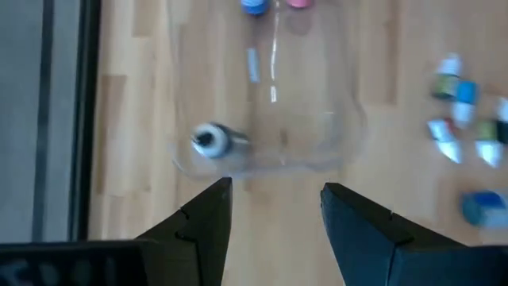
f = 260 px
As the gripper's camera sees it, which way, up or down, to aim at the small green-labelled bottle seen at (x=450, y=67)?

up

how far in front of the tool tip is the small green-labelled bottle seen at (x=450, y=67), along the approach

22.6 centimeters

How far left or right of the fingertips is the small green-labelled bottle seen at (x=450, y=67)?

right: 22.4 centimeters

